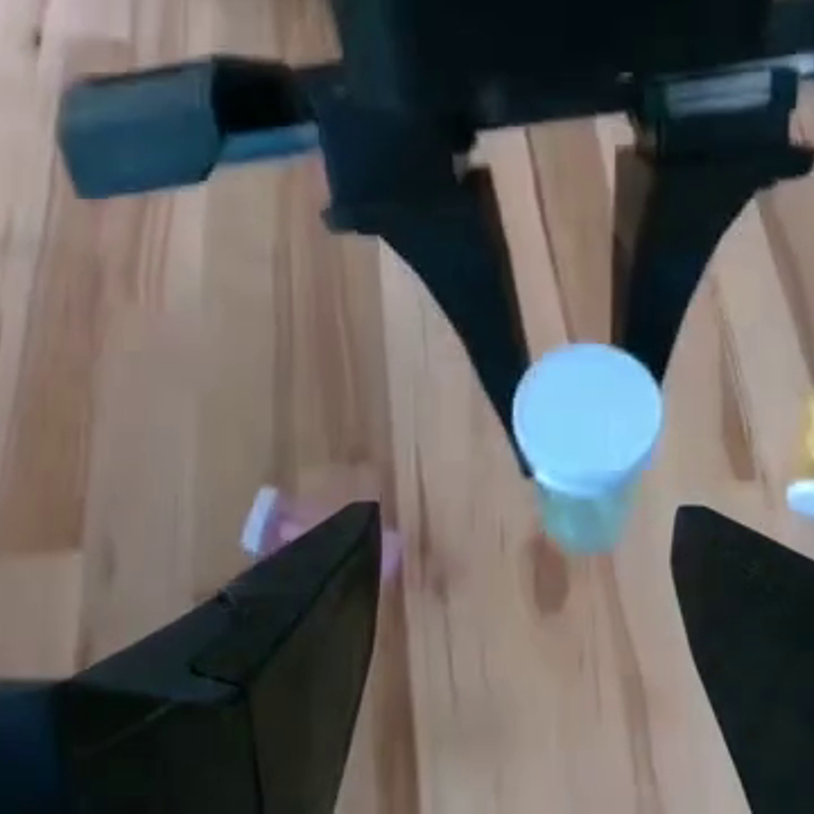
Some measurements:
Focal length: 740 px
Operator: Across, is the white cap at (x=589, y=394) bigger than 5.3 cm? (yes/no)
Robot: no
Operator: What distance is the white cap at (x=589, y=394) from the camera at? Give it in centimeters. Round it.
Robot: 13 cm
